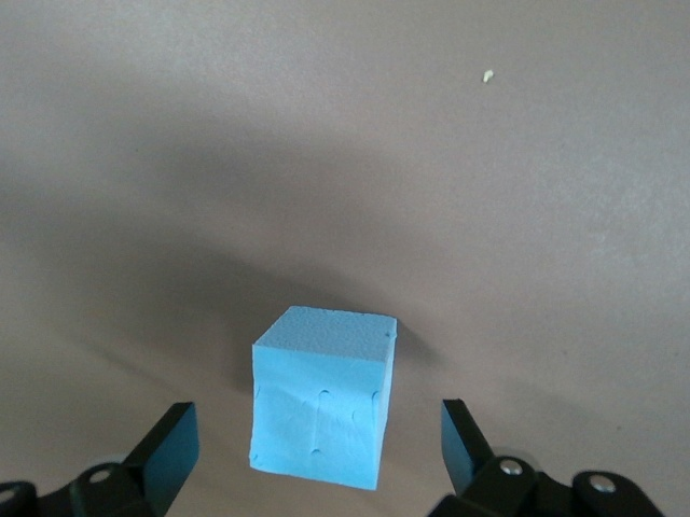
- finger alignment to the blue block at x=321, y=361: Right by 0.0 inches, up by 0.8 inches.
